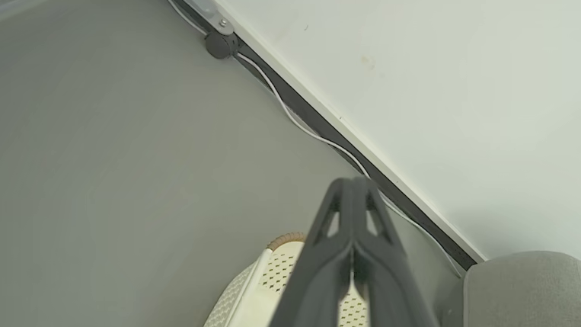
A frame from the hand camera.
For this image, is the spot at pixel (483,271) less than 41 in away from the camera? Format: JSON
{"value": true}
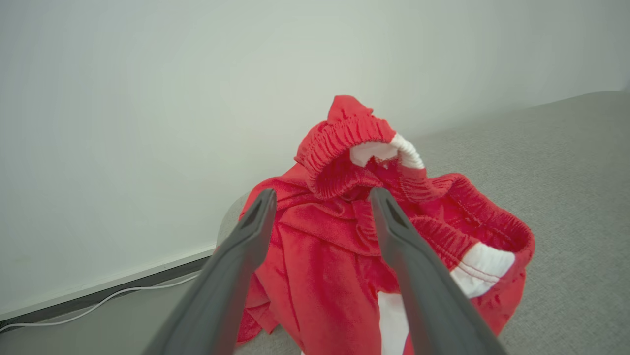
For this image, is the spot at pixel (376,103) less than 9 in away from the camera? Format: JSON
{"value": false}
